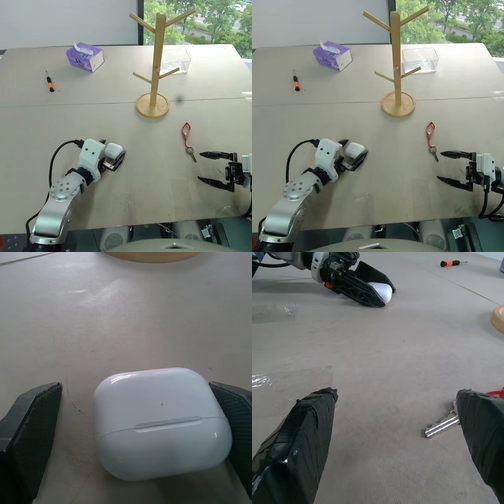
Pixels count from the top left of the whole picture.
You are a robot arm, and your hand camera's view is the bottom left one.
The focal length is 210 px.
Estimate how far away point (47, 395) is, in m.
0.08
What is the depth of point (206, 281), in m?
0.18
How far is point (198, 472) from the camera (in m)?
0.08
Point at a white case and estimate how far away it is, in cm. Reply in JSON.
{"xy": [160, 420], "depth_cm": 7.6}
